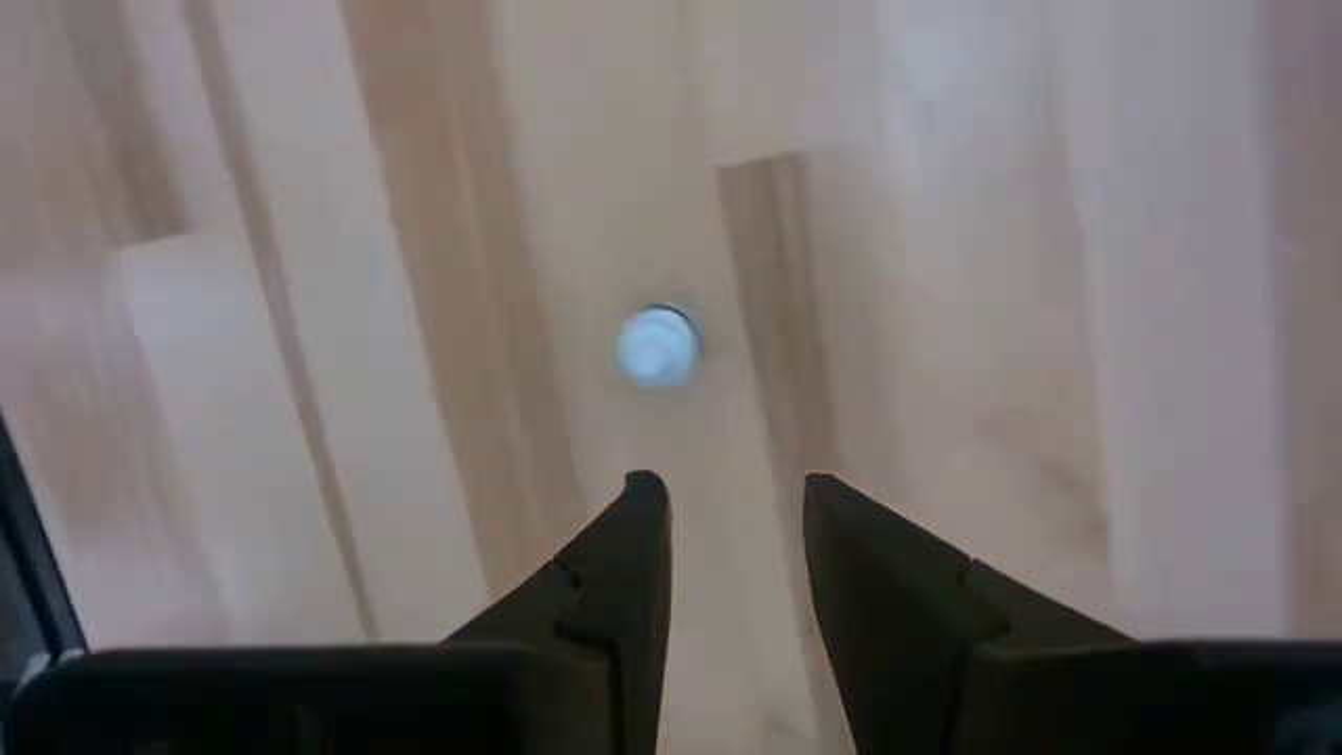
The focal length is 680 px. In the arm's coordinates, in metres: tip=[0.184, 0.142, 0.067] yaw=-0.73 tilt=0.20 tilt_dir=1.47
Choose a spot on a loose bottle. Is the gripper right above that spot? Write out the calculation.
Loose bottle: pixel (659, 349)
Where the gripper would land: (745, 390)
Error right in the image ~ -0.018 m
Error up in the image ~ 0.017 m
Image right, in the arm's axes = (cos(yaw), sin(yaw)) = (cos(-0.73), sin(-0.73)) = (0.745, -0.667)
Image up, in the arm's axes = (-sin(yaw), cos(yaw)) = (0.667, 0.745)
Move = error right * image right + error up * image up = -0.018 * (0.745, -0.667) + 0.017 * (0.667, 0.745) = (-0.002, 0.025) m
Goal = tip + move = (0.184, 0.142) + (-0.002, 0.025) = (0.182, 0.167) m
Distance to move = sqrt((-0.002)**2 + 0.025**2) = 0.025 m
Lined up (within 0.02 m)? 0.025 >= 0.02, so no
